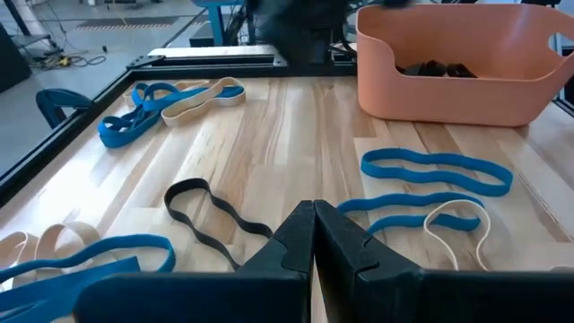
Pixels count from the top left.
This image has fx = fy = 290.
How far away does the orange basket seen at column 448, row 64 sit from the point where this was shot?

502mm

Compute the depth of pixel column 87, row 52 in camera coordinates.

3505mm

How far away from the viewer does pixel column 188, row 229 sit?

291mm

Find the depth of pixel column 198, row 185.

336mm

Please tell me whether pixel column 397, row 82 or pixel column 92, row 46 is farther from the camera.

Pixel column 92, row 46

